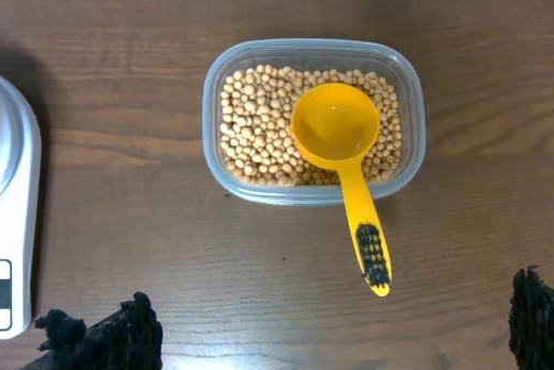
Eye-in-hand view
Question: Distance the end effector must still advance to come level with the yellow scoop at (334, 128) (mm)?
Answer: The yellow scoop at (334, 128): 196 mm.

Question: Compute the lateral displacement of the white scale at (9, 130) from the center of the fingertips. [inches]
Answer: Probably 9.5 in left.

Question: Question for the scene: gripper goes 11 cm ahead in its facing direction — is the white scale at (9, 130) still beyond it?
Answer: Yes.

